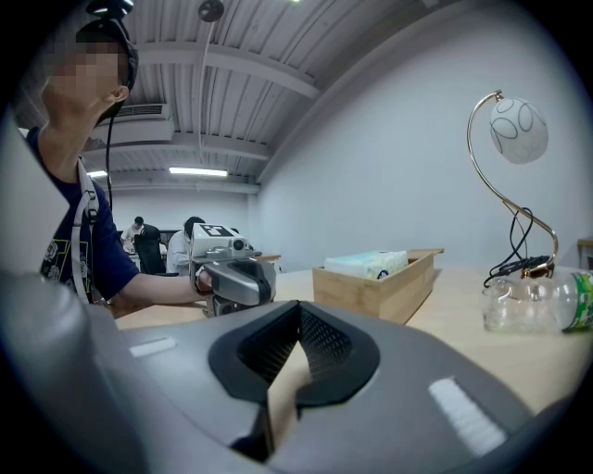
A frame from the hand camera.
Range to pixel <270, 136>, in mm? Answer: Roughly 2587 mm
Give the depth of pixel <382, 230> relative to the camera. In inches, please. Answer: Roughly 42.5 in
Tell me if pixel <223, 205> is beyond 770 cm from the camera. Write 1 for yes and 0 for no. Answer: 0
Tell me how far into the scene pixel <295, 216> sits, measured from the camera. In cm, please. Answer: Roughly 221.5 cm
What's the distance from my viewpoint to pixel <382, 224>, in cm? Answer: Roughly 107.5 cm
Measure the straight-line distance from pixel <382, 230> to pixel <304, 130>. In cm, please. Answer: Roughly 188.3 cm
